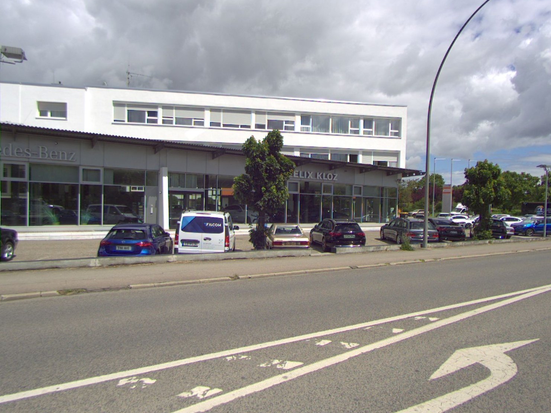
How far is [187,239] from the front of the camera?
11743 mm

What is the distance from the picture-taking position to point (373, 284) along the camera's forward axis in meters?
7.75

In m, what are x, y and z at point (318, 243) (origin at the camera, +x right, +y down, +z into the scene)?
(2.16, 1.81, 18.88)

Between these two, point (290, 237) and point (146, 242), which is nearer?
point (146, 242)

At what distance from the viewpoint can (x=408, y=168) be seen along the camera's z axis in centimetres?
3462

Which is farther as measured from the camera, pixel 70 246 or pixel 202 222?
pixel 70 246

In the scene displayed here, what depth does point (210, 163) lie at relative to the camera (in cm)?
2382

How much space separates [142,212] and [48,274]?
14.5m

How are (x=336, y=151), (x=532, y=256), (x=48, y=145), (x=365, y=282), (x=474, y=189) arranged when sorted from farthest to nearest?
(x=336, y=151)
(x=474, y=189)
(x=48, y=145)
(x=532, y=256)
(x=365, y=282)

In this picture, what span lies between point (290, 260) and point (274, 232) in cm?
484

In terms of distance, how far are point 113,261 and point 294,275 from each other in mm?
4541

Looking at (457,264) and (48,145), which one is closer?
(457,264)

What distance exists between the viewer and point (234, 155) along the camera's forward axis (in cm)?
2479

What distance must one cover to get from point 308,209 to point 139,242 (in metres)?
29.3

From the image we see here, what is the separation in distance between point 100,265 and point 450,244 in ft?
49.5

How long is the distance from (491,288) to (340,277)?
2985 mm

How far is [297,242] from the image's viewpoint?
15520 millimetres

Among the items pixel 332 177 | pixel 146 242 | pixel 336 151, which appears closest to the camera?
pixel 146 242

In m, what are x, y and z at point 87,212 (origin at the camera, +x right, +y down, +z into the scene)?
(-10.51, 0.30, 19.85)

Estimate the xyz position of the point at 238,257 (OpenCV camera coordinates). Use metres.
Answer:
(-1.11, 1.44, 10.72)

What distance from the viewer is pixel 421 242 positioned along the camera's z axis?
659 inches

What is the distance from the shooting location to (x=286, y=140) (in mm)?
32501

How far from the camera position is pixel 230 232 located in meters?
13.2
